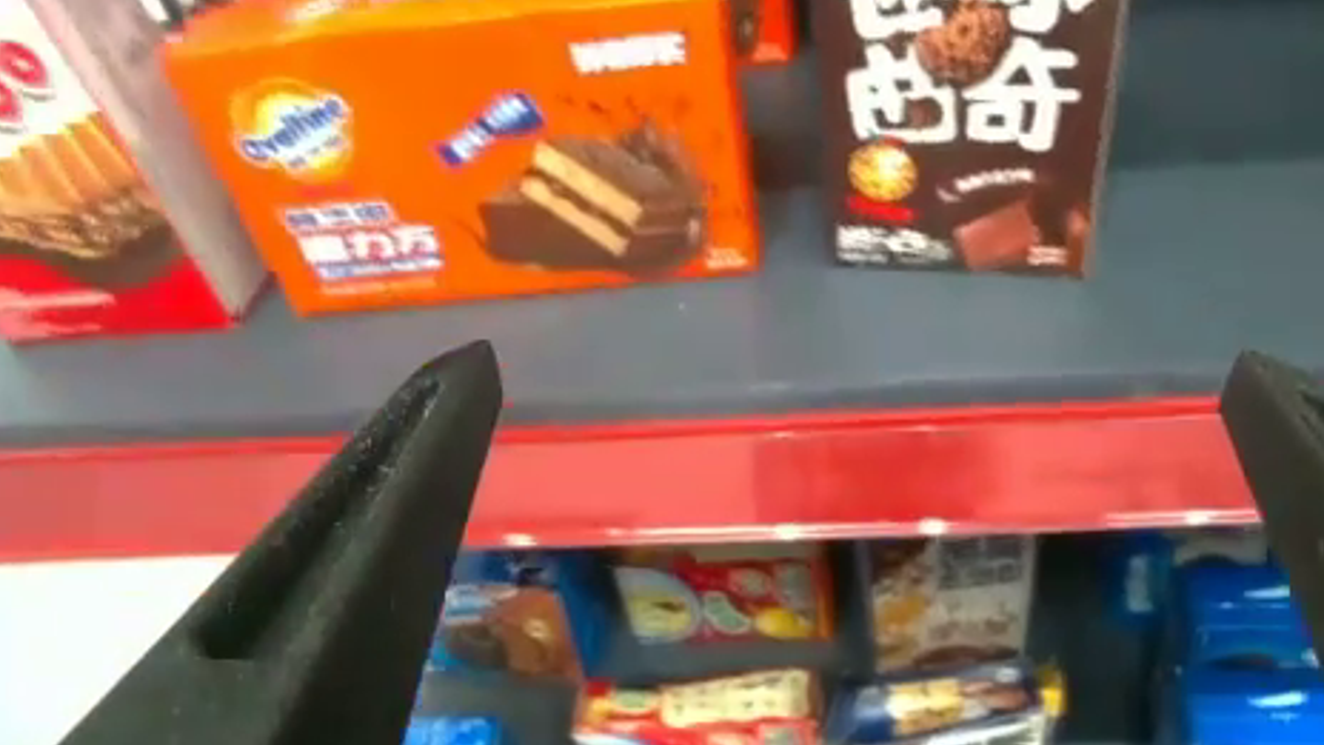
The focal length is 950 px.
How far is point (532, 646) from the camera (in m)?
0.658
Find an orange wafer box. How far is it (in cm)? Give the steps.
Location: (460, 127)
Endpoints: (212, 167), (742, 111)
Size in pixels = √((742 - 212)² + (167 - 111)²) = 533 px
True size ≈ 17.5 cm
Depth = focal length · true size / size in pixels = 950 · 17.5 / 533 = 31.2 cm
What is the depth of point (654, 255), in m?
0.334
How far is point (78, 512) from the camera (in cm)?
32.0
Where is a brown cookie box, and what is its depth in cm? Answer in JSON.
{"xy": [974, 81], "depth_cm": 28.2}
